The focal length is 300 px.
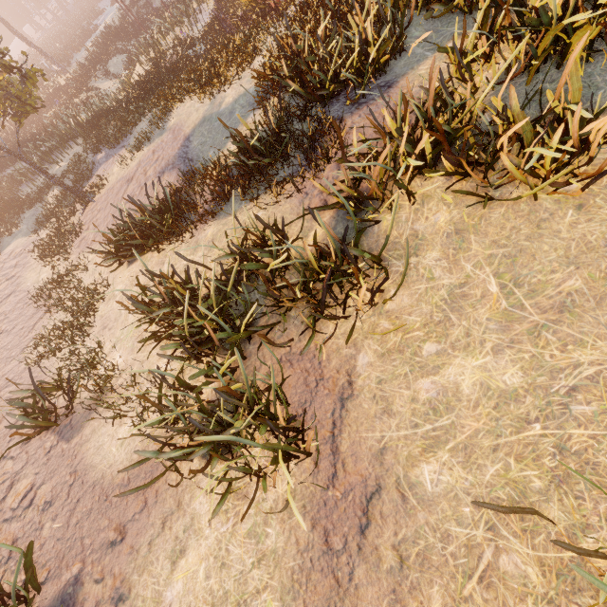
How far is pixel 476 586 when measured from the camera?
2572 millimetres

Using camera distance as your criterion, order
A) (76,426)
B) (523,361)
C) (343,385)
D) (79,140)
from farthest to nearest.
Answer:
(79,140)
(76,426)
(343,385)
(523,361)

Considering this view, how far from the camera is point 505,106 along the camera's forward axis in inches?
144

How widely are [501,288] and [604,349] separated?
3.45ft

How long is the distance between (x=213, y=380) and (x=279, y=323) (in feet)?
4.34

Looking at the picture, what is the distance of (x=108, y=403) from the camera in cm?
583

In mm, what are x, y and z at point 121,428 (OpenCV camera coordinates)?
(-3249, 2231, 5430)

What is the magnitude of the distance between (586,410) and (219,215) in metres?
6.99

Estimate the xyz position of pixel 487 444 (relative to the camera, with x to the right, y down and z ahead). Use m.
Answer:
(1.81, 1.39, 3.00)

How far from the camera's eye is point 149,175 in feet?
33.6

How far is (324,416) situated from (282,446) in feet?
2.39

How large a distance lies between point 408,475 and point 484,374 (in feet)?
4.42

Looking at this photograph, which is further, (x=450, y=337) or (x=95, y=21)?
(x=95, y=21)

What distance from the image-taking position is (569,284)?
323cm

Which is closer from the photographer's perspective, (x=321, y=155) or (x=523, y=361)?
(x=523, y=361)

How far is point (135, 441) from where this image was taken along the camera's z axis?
5.13 meters

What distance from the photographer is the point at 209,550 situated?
12.1ft

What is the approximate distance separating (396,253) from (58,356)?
8478mm

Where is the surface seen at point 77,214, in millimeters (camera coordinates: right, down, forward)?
(-9049, -3547, 12141)

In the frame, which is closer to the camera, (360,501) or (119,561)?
(360,501)

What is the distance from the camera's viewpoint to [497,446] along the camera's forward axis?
9.68 feet

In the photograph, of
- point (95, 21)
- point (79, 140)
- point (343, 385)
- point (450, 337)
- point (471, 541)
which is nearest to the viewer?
point (471, 541)

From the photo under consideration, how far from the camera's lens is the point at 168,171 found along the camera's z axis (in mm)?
9609
